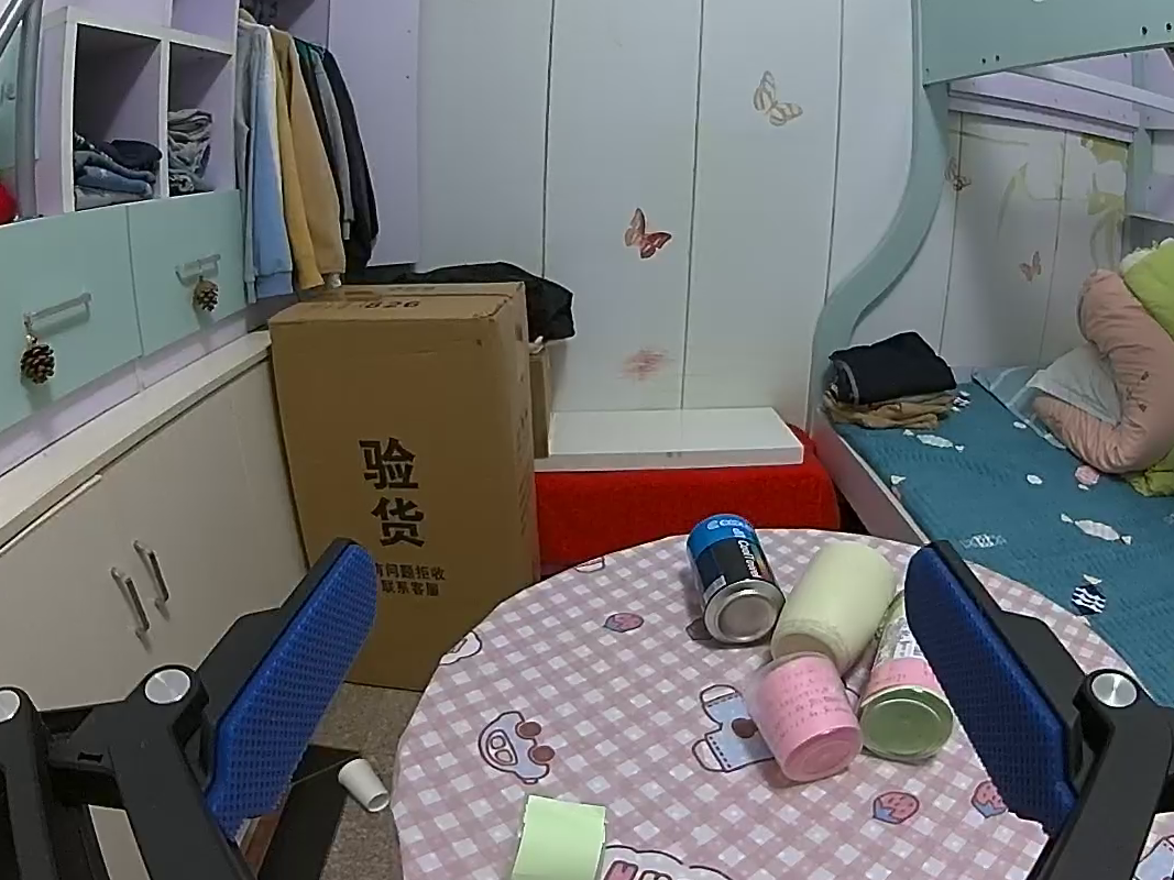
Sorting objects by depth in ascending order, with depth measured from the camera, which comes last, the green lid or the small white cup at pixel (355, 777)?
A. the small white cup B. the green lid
A
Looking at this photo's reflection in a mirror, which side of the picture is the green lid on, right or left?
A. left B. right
A
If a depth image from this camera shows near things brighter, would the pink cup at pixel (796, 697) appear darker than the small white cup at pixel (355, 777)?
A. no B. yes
A
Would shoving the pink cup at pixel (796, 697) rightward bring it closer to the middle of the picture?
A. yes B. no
B
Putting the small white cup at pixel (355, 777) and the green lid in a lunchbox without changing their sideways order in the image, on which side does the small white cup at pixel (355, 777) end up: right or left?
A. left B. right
A
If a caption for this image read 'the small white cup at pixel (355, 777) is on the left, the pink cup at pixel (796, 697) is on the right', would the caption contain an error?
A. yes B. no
B
